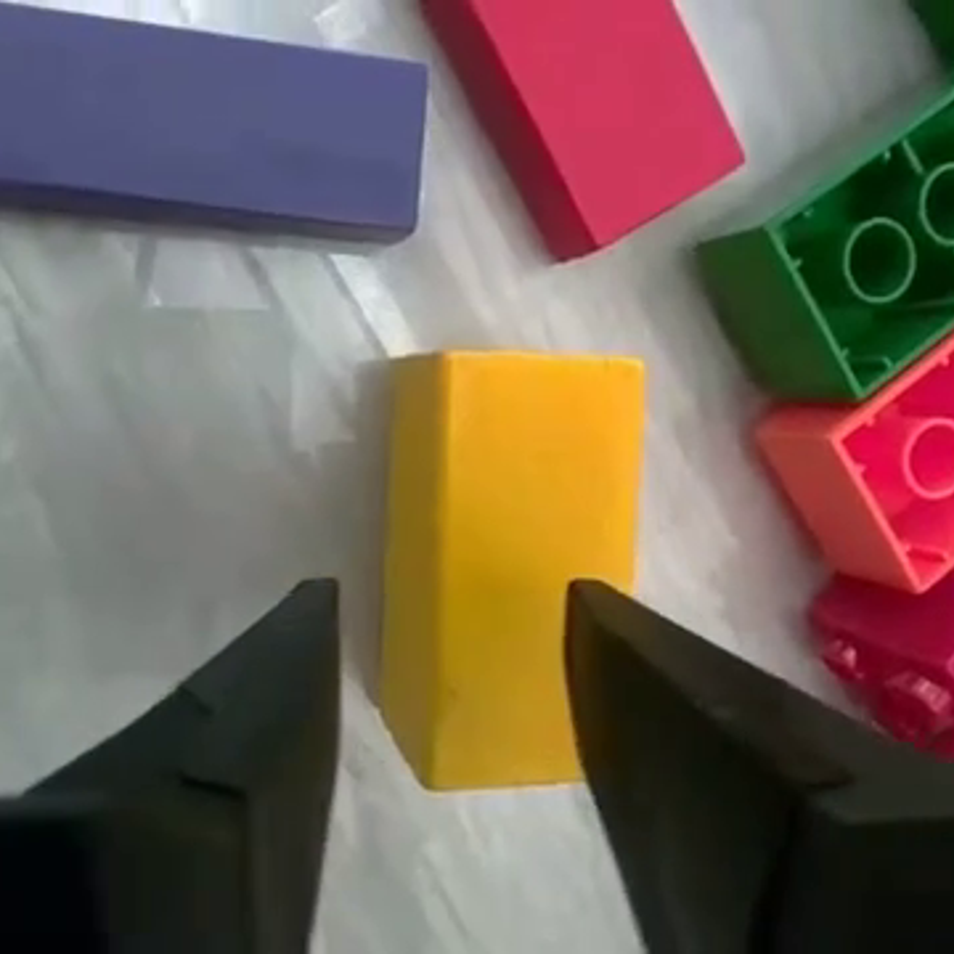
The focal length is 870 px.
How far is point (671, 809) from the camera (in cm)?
7.7
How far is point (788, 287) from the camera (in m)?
0.129
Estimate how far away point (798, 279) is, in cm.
12.7
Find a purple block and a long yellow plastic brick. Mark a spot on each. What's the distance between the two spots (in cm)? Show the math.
Purple block: at (49, 109), depth ≈ 11.4 cm
Long yellow plastic brick: at (518, 425), depth ≈ 11.4 cm
Offset across the image ≈ 7.5 cm
Depth offset = 11.4 - 11.4 = 0.0 cm
Total distance = sqrt(offset across the image^2 + depth offset^2) = sqrt(7.5^2 + 0.0^2) = 7.5 cm
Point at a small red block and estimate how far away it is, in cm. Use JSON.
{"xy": [584, 78], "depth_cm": 12.7}
